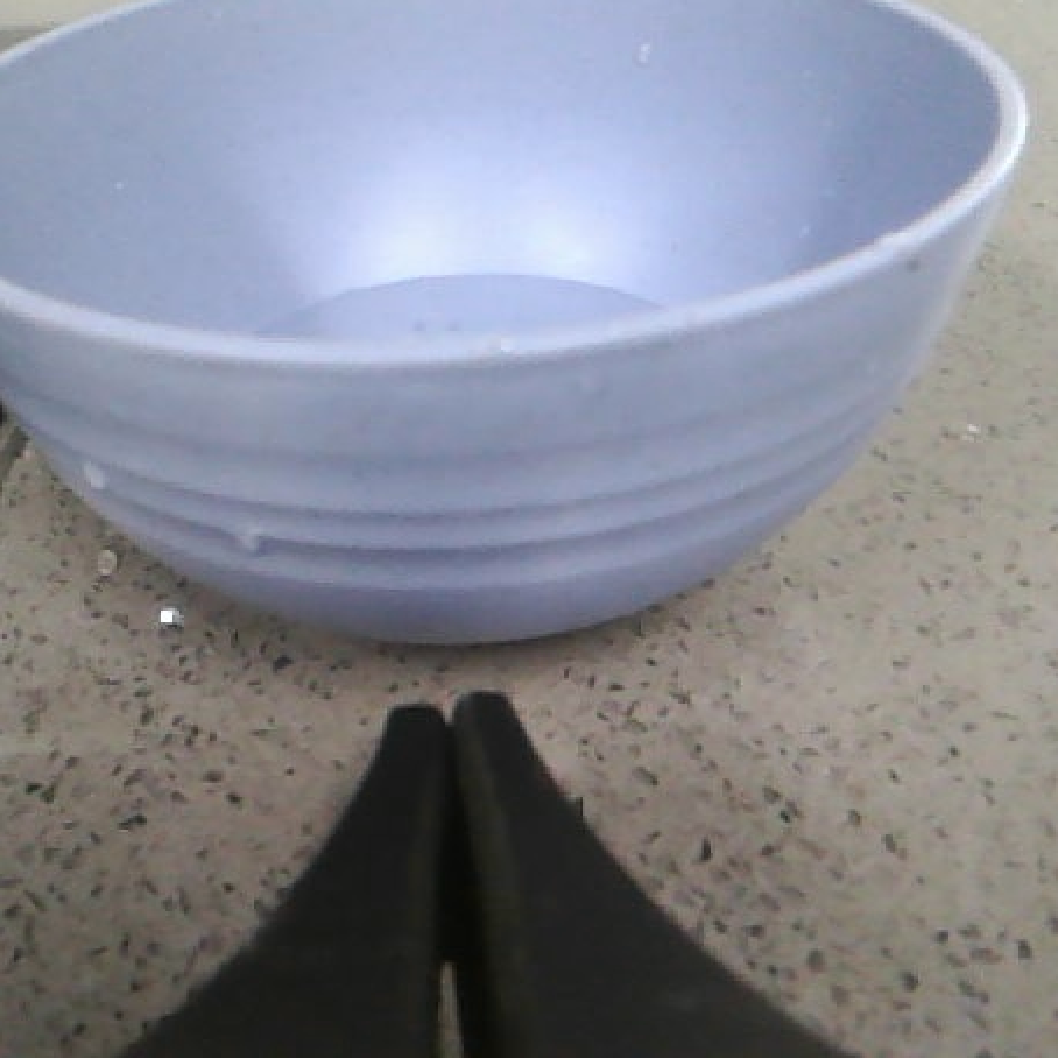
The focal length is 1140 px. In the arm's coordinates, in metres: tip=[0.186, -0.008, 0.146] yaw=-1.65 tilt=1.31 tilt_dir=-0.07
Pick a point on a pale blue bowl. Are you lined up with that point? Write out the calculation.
Pale blue bowl: at (469, 292)
Spot straight below the gripper: (478, 955)
Gap right in the image ≈ 0.005 m
Gap up in the image ≈ 0.139 m
Image right, in the arm's axes = (cos(yaw), sin(yaw)) = (cos(-1.65), sin(-1.65)) = (-0.079, -0.997)
Image up, in the arm's axes = (-sin(yaw), cos(yaw)) = (0.997, -0.079)
Move = gap right · image right + gap up · image up = 0.005 · (-0.079, -0.997) + 0.139 · (0.997, -0.079) = (0.138, -0.016) m
Target = tip + move = (0.186, -0.008) + (0.138, -0.016) = (0.324, -0.024) m
Distance to move = √(0.138² + (-0.016)²) = 0.139 m
Lined up (within 0.02 m)? 0.139 ≥ 0.02, so no
